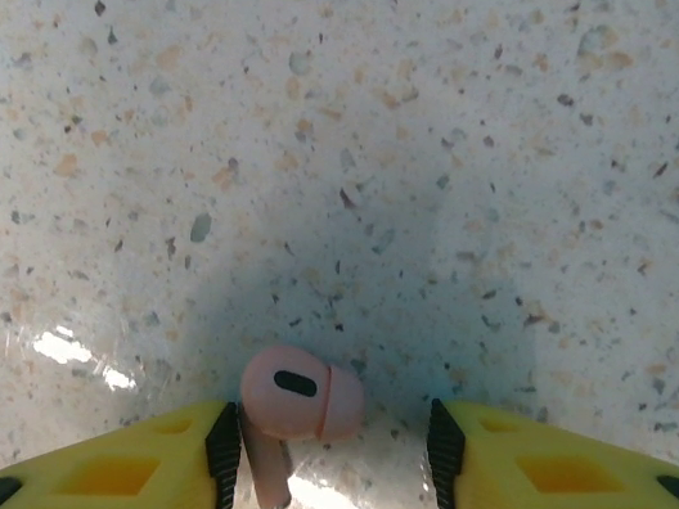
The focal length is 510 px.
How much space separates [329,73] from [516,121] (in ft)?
0.106

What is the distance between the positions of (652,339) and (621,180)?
29 millimetres

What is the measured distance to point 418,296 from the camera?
0.298 feet

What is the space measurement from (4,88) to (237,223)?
0.048m

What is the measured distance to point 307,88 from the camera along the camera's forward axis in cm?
8.5

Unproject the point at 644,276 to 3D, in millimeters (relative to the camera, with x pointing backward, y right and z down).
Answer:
(-89, 53, 4)

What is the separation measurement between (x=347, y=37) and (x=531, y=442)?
6.9cm

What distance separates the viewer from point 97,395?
9.6 cm

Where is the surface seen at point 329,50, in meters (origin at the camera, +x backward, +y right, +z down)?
(-0.083, -0.002, -0.034)

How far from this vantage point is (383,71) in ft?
0.275

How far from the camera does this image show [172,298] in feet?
0.303

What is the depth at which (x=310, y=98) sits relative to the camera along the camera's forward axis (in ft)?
0.279

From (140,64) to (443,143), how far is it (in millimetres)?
54

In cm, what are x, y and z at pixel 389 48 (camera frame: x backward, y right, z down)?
(-8.3, 0.8, -3.5)

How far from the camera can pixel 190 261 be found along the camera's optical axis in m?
0.091

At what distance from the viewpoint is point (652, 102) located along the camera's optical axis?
0.274 ft

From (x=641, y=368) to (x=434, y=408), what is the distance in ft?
0.124

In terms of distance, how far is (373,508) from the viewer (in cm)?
9.9
